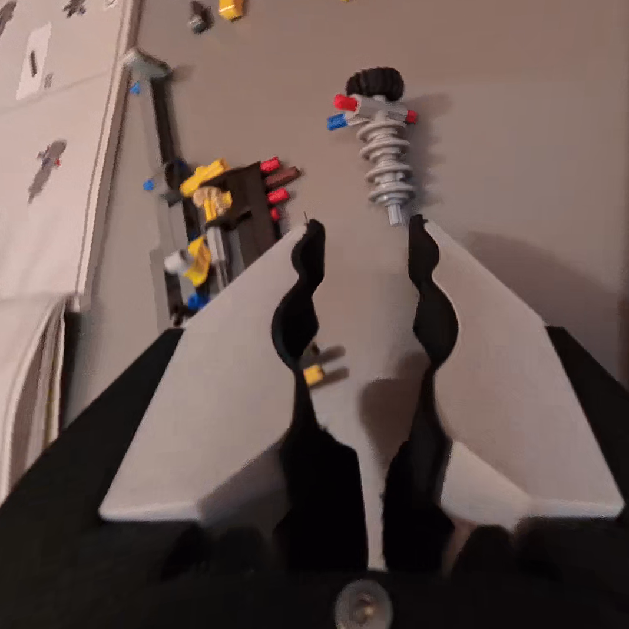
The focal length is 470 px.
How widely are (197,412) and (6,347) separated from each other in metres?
0.200

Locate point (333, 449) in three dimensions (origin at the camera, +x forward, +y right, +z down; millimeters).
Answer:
(169, 9, 46)

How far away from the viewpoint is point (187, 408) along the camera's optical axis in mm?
82

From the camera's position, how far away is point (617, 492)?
6.2 cm

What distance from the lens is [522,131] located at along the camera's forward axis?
0.156 meters

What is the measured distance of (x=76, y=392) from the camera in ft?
0.787

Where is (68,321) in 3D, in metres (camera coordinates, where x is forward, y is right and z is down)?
(0.253, -0.118, 0.002)

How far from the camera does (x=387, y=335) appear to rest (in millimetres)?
168

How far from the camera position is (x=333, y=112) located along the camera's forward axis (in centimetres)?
20.0

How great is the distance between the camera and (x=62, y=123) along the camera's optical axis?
0.287m

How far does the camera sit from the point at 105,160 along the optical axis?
10.29 inches

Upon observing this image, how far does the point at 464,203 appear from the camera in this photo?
163mm

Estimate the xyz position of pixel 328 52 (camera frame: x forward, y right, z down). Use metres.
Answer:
(0.207, 0.008, -0.119)
